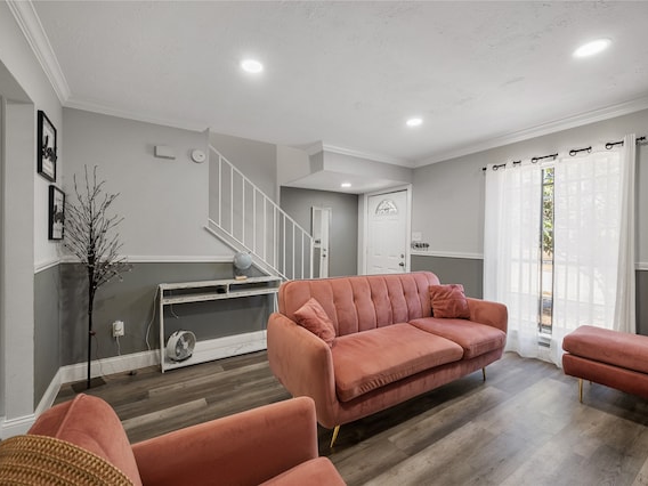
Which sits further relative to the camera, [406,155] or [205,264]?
[406,155]

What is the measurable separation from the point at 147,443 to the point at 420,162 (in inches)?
178

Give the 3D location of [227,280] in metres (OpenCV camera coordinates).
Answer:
(-1.06, 0.41, 3.36)

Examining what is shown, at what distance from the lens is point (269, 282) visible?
3759mm

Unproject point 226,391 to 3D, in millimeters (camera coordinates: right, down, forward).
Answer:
(-805, 1233, 2517)

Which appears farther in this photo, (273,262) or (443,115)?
(273,262)

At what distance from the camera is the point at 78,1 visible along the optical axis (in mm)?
1594

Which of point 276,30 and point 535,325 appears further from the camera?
point 535,325

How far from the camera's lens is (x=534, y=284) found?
3.29 metres

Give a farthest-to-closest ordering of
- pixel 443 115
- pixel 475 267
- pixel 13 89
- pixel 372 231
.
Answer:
pixel 372 231 > pixel 475 267 > pixel 443 115 > pixel 13 89

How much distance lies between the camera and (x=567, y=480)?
161 centimetres

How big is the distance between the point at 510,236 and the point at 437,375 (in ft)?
6.69

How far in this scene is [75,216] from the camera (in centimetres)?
273

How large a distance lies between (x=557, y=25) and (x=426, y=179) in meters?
2.79

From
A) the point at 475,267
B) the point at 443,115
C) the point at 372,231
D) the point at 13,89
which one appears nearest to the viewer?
the point at 13,89

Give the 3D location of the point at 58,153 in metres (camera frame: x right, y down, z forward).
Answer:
(-2.22, -0.75, 2.55)

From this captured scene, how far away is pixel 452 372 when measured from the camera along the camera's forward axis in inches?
92.1

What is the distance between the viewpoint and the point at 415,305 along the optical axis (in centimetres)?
300

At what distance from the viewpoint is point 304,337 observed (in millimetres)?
1939

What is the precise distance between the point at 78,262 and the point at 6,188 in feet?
3.36

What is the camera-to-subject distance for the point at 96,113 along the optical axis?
9.13 ft

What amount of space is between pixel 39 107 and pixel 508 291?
4508 millimetres

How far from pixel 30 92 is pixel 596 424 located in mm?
4279
